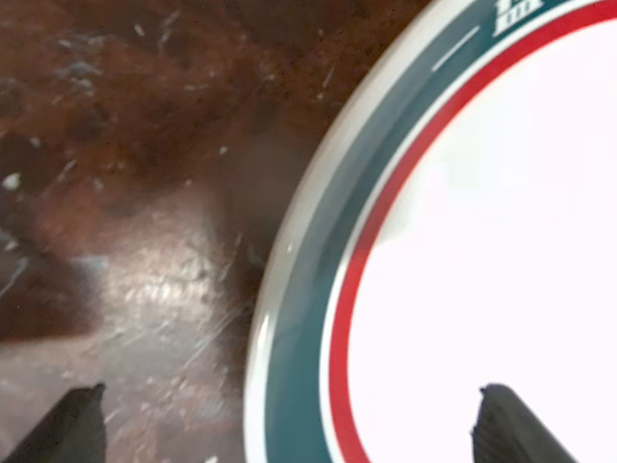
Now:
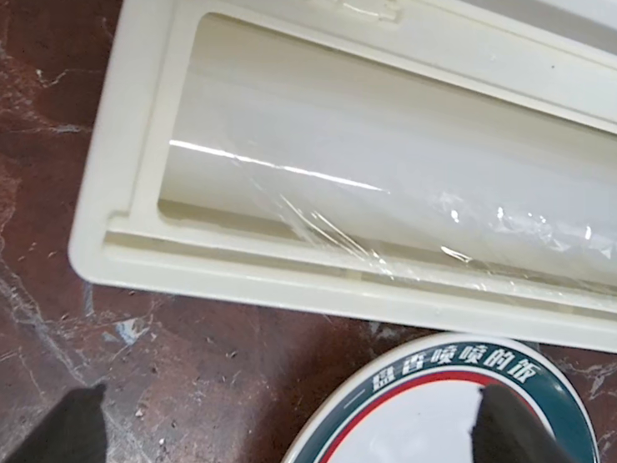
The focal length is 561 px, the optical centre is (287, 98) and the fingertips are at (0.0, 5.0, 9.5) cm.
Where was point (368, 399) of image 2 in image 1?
[480, 57]
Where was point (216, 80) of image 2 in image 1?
out of view
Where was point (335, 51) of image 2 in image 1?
out of view
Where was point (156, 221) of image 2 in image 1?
out of view
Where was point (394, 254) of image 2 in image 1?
out of view
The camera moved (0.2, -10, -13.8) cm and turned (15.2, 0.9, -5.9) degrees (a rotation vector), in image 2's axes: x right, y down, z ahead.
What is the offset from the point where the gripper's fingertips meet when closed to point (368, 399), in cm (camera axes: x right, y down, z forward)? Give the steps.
Same point in image 1: (480, 57)
Lens distortion: small, but non-square pixels can throw off triangulation
Depth by eye ~ 24.6 cm
Right of the camera ~ 3.6 cm
Down from the camera ~ 12.3 cm
Offset = (right, down, depth) - fingertips = (3.6, 12.3, 24.6) - (0.0, 5.0, 9.5) = (3.6, 7.3, 15.1) cm
Between the fingers? no
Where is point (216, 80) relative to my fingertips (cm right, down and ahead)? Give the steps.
Same point in image 1: out of view, so can't triangulate
Depth by eye ~ 15.1 cm
Right of the camera = (x - centre x) * depth / focal length = (216 - 287) * 15.1 / 561 = -1.9 cm
Down from the camera = (y - centre y) * depth / focal length = (80 - 98) * 15.1 / 561 = -0.5 cm
Offset = (right, down, depth) - fingertips = (-1.9, -0.5, 15.1) - (0.0, 5.0, 9.5) = (-1.9, -5.5, 5.6) cm
Between the fingers? no
